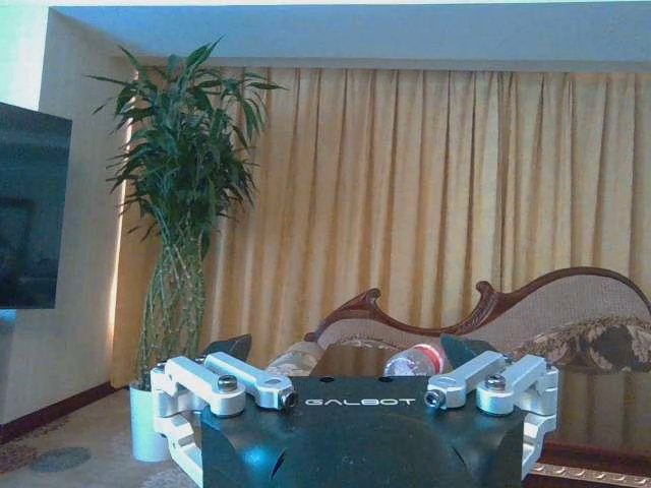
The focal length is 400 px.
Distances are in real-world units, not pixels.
The straight-line distance between pixel (408, 263) and pixel (310, 352) is 1.02 m.
Measured from the camera, pixel (408, 263) is 2.59 m away.
The distance of pixel (94, 41) from pixel (537, 126) is about 2.84 m.
